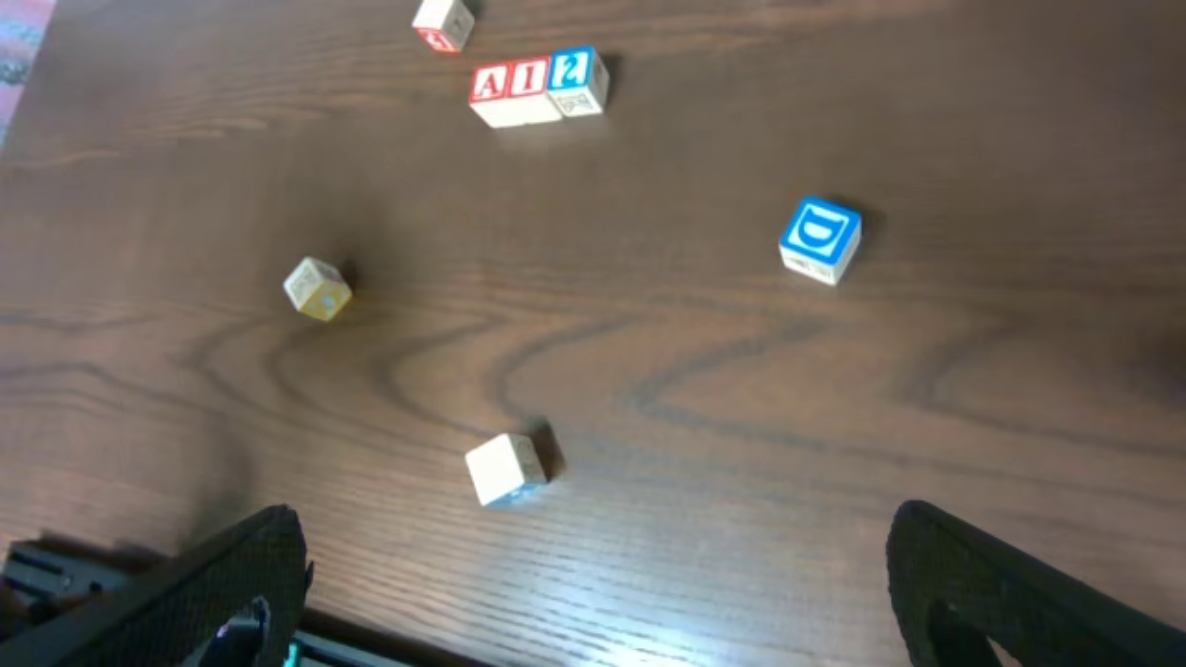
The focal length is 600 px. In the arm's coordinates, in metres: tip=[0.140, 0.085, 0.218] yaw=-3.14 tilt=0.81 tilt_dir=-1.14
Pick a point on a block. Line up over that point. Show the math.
Block: pixel (508, 475)
Spot straight below the gripper: (772, 524)
Error right in the image ≈ -0.132 m
Error up in the image ≈ 0.024 m
Image right, in the arm's axes = (cos(yaw), sin(yaw)) = (cos(-3.14), sin(-3.14)) = (-1.000, -0.002)
Image up, in the arm's axes = (-sin(yaw), cos(yaw)) = (0.002, -1.000)
Move = error right × image right + error up × image up = -0.132 × (-1.000, -0.002) + 0.024 × (0.002, -1.000) = (0.132, -0.024) m
New position = tip + move = (0.140, 0.085) + (0.132, -0.024) = (0.272, 0.061) m
Length of the move = √(0.132² + (-0.024)²) = 0.134 m
Lined up before the move (within 0.02 m)? 0.134 ≥ 0.02, so no
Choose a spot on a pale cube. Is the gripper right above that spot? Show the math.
Pale cube: pixel (447, 28)
Spot straight below the gripper: (772, 524)
Error right in the image ≈ -0.203 m
Error up in the image ≈ 0.349 m
Image right, in the arm's axes = (cos(yaw), sin(yaw)) = (cos(-3.14), sin(-3.14)) = (-1.000, -0.002)
Image up, in the arm's axes = (-sin(yaw), cos(yaw)) = (0.002, -1.000)
Move = error right × image right + error up × image up = -0.203 × (-1.000, -0.002) + 0.349 × (0.002, -1.000) = (0.204, -0.349) m
New position = tip + move = (0.140, 0.085) + (0.204, -0.349) = (0.344, -0.264) m
Length of the move = √(0.204² + (-0.349)²) = 0.404 m
Lined up (within 0.02 m)? 0.404 ≥ 0.02, so no
